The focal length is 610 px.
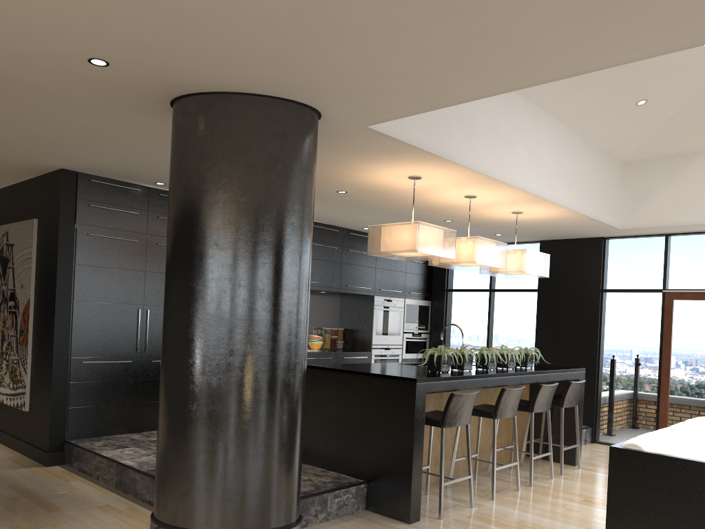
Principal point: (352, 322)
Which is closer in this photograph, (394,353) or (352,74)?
(352,74)

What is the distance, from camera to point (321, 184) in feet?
18.8

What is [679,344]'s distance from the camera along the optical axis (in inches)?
291

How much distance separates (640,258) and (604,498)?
3678 mm

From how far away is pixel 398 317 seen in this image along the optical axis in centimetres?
925

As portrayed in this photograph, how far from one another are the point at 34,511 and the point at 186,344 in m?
1.97

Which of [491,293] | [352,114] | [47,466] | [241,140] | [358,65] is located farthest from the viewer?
[491,293]

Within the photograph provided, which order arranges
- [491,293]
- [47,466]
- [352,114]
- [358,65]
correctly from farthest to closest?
[491,293], [47,466], [352,114], [358,65]

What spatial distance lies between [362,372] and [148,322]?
260cm

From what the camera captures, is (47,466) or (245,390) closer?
(245,390)

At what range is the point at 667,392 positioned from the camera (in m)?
7.45

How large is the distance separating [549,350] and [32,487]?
6.49 m

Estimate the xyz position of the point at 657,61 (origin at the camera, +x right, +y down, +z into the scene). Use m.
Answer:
(2.63, -2.26, 5.26)

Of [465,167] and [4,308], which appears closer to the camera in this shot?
[465,167]

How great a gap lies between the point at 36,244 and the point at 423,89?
436 centimetres

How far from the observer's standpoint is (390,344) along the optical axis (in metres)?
9.15

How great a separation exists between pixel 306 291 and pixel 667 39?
221cm

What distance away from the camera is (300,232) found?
3625 millimetres

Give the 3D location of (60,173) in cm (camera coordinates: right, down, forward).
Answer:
(-268, -137, 558)

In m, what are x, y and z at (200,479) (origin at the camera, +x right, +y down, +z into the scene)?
(-0.87, 0.90, 3.49)

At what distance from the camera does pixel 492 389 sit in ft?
21.0

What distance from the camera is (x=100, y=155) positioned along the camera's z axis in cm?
504

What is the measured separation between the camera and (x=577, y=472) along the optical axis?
633 centimetres
